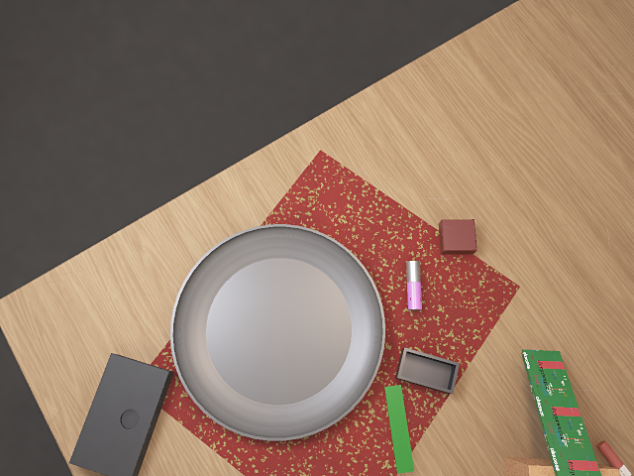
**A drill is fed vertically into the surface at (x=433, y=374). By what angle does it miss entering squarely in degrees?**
0 deg.

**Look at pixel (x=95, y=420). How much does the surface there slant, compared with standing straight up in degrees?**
90 deg.

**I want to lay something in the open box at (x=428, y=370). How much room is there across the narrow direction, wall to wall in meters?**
0.03 m.

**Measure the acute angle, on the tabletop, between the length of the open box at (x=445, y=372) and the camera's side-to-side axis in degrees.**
16 deg.

